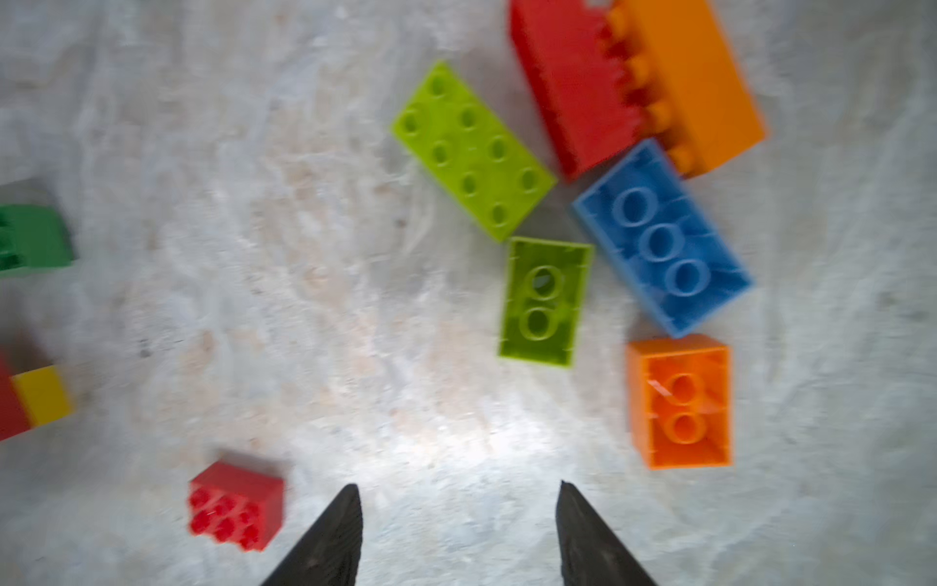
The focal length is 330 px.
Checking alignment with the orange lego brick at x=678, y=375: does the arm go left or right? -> It's right for the orange lego brick at x=678, y=375.
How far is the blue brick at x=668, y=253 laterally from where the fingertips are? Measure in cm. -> My estimate is 8.0 centimetres right.
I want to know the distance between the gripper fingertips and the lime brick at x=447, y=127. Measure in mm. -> The lime brick at x=447, y=127 is 122 millimetres away.
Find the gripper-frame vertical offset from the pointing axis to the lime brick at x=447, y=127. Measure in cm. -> Move 9.0 centimetres up.
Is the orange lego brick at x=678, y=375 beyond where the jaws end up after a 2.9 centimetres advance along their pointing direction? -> Yes
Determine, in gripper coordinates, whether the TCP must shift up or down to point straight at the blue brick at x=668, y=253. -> It's up in the gripper's frame.
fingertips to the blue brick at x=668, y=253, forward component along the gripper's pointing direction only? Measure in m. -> I'd say 0.058 metres.
